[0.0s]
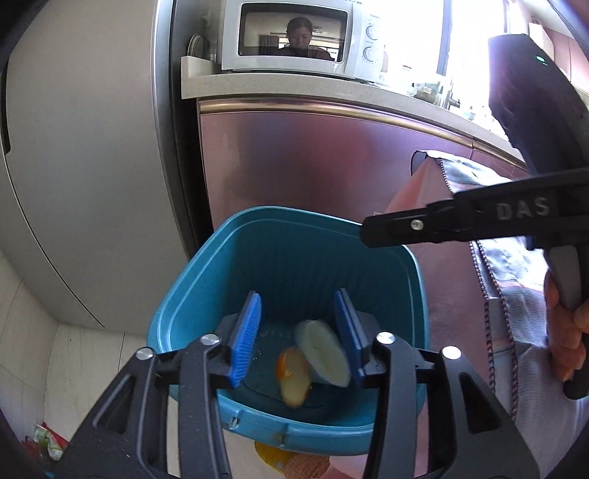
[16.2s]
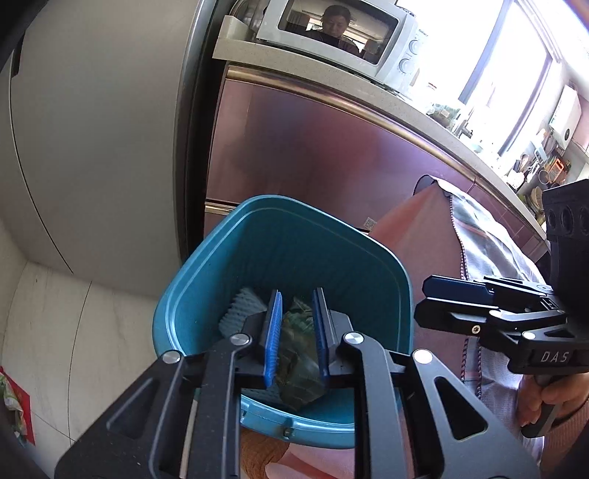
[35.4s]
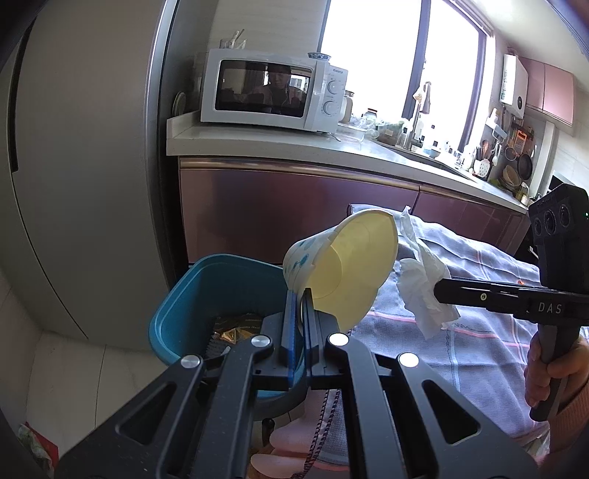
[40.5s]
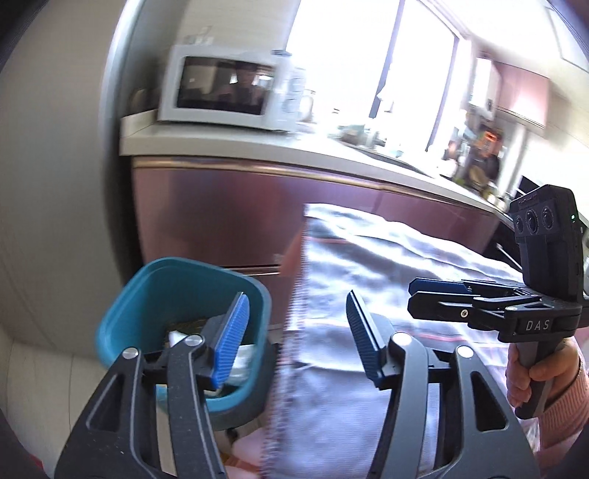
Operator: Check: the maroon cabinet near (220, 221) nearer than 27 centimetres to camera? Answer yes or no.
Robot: no
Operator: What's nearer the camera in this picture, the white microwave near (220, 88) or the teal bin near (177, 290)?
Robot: the teal bin
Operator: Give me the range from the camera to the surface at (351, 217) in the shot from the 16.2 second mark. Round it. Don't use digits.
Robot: fifty-nine centimetres
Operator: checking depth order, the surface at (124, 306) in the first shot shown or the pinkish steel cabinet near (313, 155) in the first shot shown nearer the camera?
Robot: the pinkish steel cabinet near (313, 155) in the first shot shown
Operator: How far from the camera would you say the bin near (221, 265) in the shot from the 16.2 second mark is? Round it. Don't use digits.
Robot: twenty centimetres
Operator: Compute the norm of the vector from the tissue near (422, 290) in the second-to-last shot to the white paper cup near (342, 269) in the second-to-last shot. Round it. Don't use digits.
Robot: seven centimetres
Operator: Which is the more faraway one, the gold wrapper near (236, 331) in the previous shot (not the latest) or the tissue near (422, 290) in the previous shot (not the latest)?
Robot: the gold wrapper
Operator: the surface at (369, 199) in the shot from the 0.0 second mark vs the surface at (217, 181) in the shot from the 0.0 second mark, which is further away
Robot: the surface at (369, 199) in the shot from the 0.0 second mark
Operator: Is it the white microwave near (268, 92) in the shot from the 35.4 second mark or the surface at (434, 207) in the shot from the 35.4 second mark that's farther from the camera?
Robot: the surface at (434, 207) in the shot from the 35.4 second mark
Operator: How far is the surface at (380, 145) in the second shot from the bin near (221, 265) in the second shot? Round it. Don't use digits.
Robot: forty-one centimetres
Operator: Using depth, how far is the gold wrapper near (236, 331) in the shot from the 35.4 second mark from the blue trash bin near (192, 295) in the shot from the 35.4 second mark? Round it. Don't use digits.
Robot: ten centimetres
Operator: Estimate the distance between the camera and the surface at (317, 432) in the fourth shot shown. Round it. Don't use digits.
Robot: eleven centimetres
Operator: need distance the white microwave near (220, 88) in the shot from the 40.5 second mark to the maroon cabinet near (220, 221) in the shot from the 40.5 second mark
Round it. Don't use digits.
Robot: thirty-nine centimetres
